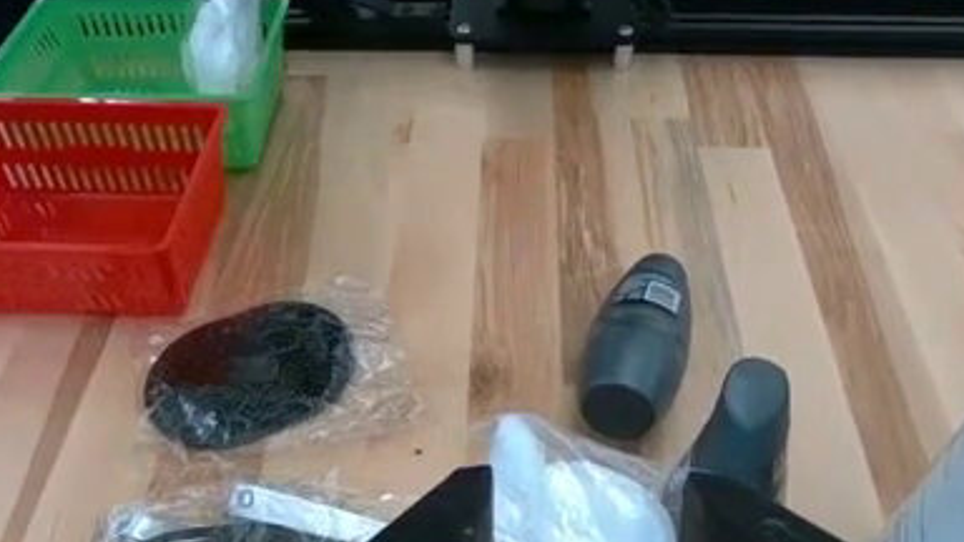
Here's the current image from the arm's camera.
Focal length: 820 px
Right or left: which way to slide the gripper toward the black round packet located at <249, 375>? left
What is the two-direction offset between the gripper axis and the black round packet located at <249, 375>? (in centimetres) left by 13.3, down by 8.4
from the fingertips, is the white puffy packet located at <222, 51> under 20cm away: nope
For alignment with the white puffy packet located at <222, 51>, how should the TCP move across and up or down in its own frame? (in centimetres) left by 17.7, up by 5.7
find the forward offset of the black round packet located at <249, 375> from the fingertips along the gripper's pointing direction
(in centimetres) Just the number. 25.4
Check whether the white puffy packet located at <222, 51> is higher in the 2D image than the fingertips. yep
